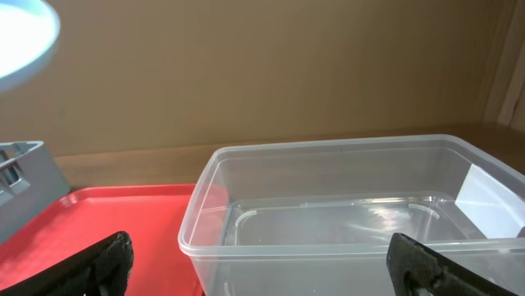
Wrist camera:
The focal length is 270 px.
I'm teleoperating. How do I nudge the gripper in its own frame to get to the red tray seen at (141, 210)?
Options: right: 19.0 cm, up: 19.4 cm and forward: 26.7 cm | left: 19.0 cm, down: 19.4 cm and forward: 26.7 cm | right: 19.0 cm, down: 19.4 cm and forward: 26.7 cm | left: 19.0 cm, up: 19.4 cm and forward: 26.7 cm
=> left: 19.0 cm, down: 19.4 cm and forward: 26.7 cm
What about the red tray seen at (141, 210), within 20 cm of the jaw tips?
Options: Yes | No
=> No
